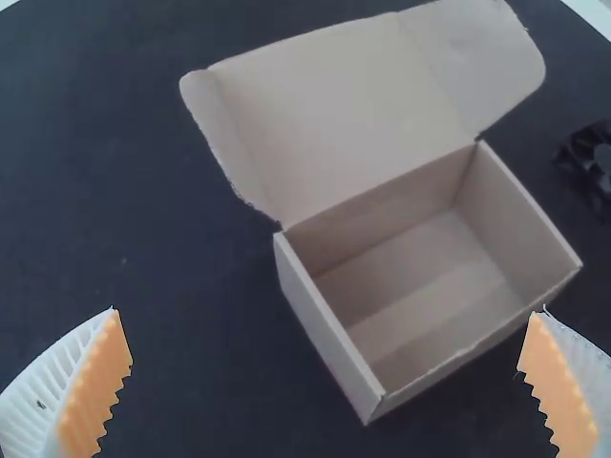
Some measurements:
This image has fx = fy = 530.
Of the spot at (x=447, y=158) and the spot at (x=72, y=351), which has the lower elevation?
The spot at (x=447, y=158).

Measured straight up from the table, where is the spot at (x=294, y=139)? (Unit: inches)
Around 4.4 inches.

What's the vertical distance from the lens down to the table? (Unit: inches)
Around 14.8 inches.

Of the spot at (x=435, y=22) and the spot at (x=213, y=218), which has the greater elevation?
The spot at (x=435, y=22).

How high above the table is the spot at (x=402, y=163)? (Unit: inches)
Around 3.7 inches.

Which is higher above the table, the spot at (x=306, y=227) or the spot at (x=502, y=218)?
The spot at (x=306, y=227).

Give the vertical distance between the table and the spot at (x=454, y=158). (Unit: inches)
Around 3.2 inches.

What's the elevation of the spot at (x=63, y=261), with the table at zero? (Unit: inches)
Around 0.0 inches.

